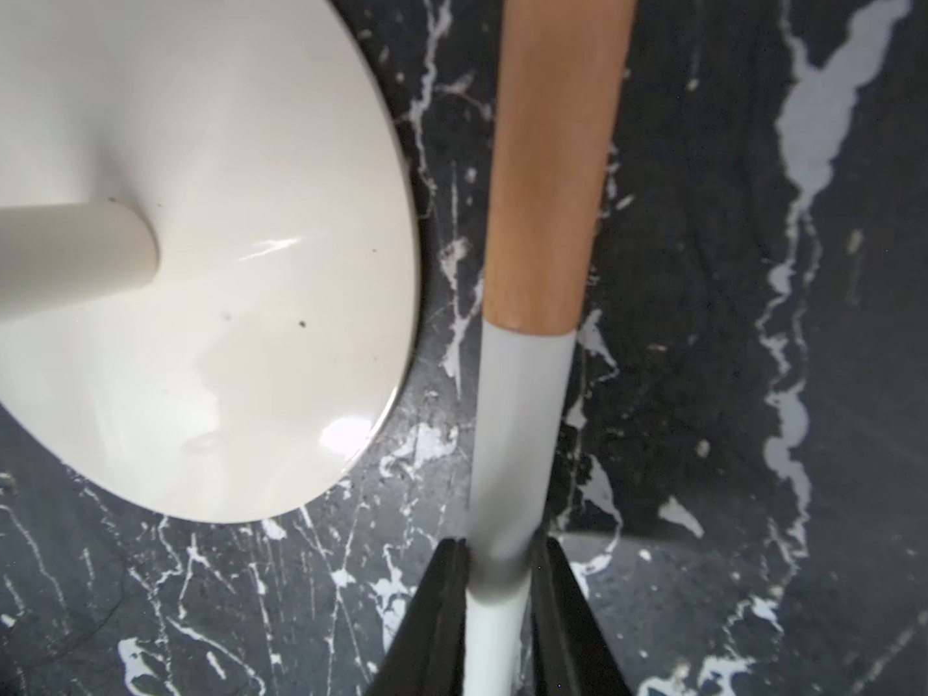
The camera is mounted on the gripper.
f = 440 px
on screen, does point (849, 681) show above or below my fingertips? In the shot, point (849, 681) is below the fingertips.
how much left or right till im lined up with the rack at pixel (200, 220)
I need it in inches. The off-center distance of the rack at pixel (200, 220) from the gripper centerline is 2.6 inches left.
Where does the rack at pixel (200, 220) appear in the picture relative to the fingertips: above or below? In the picture, the rack at pixel (200, 220) is above the fingertips.
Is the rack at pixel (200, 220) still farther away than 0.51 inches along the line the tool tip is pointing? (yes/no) yes
